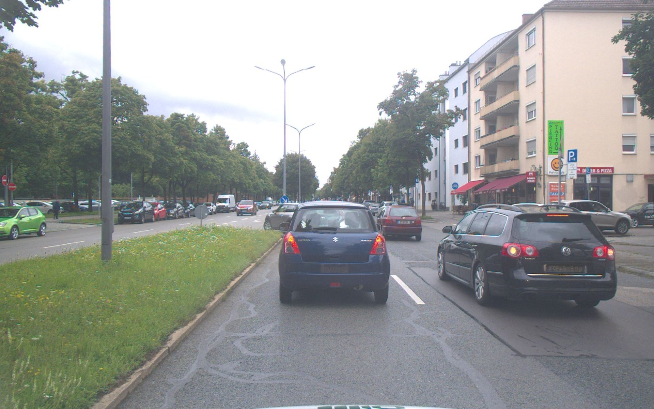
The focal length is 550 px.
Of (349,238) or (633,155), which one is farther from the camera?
(633,155)

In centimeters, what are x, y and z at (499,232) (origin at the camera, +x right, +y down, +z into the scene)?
(216, 38, 711)

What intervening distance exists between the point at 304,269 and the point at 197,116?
64.8 meters

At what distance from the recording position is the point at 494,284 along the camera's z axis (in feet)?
26.0

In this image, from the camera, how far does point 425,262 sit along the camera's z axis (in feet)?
46.1

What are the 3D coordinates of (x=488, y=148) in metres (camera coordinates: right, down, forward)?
(15.53, -5.02, 54.61)

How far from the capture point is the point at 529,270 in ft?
22.9

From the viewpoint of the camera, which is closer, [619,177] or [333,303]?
[333,303]

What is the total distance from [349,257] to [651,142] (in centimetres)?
4067

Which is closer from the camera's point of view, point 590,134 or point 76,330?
point 76,330

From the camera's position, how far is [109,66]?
33.1 feet

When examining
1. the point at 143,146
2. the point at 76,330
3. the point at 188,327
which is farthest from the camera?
the point at 143,146

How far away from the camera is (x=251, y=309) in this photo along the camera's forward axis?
7.70 m

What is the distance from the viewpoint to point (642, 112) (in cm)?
1943

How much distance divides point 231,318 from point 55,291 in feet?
8.06

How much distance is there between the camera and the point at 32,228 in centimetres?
2607

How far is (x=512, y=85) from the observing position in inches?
1975

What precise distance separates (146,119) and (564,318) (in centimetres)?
4141

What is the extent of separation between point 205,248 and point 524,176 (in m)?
33.9

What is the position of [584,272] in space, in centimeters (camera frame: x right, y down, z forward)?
(319, 86, 694)

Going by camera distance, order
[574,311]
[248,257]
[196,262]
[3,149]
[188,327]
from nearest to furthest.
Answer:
[188,327] → [574,311] → [196,262] → [248,257] → [3,149]

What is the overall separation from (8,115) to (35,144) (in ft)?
6.55

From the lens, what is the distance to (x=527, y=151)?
44031mm
